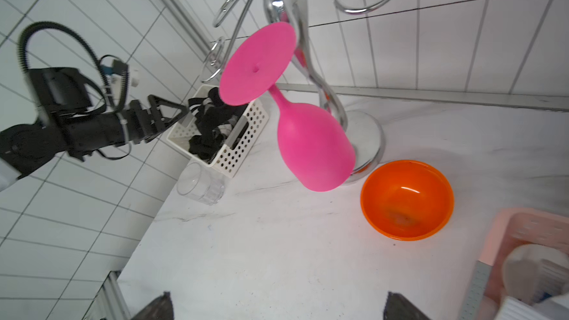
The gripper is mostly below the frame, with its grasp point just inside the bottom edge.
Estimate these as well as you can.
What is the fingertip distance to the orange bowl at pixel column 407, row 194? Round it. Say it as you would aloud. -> thirty-two centimetres
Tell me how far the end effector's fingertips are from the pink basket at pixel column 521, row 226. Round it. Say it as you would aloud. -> twenty-nine centimetres
